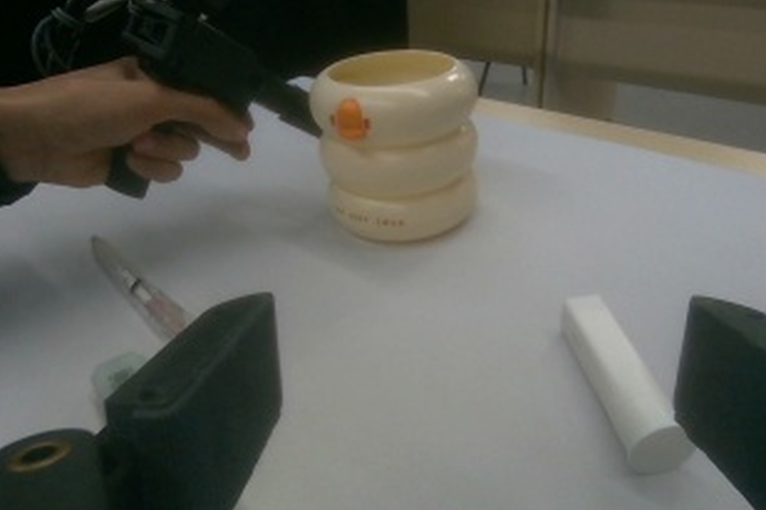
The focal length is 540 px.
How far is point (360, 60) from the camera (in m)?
0.35
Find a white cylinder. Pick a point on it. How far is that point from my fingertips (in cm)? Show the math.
Where the fingertips would meet: at (470, 319), depth ≈ 11.2 cm
White cylinder: at (638, 407), depth ≈ 20.4 cm
Ahead = object depth − fingertip depth = 20.4 − 11.2 = 9.2 cm
Right of the fingertips ≈ 7.1 cm
Down from the fingertips ≈ 3.9 cm
Distance = √(ahead² + right² + down²) = √(9.2² + 7.1² + 3.9²) = 12.3 cm
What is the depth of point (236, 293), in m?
0.32
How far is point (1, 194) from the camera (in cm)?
29.3
